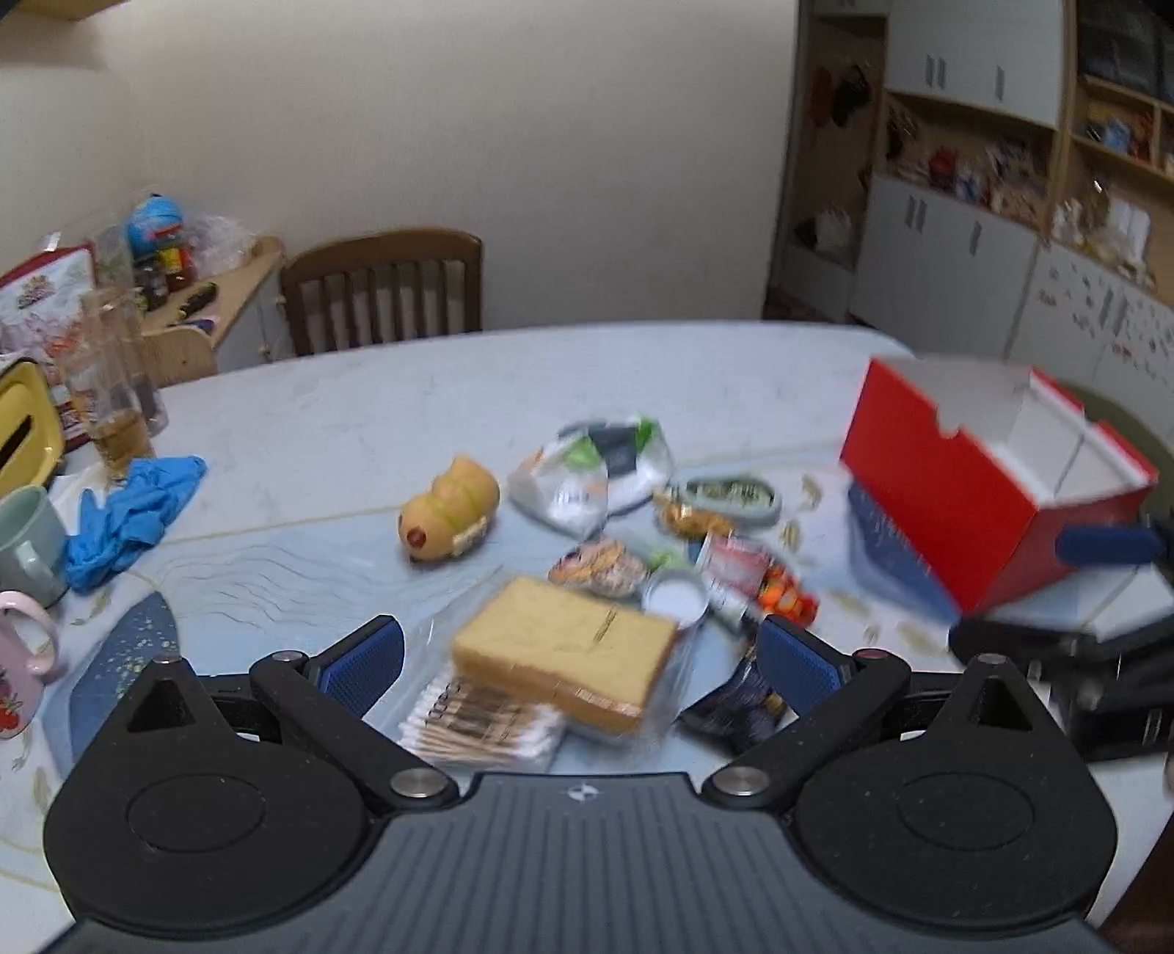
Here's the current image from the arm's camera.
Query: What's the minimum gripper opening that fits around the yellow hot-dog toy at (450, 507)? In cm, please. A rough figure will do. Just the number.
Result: 5
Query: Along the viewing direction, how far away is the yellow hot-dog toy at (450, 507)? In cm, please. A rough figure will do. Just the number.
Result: 34
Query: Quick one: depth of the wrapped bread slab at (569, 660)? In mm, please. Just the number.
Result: 258
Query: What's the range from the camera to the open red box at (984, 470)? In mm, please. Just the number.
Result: 302
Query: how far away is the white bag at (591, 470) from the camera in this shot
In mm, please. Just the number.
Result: 383
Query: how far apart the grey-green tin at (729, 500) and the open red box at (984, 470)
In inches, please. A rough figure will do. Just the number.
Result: 8
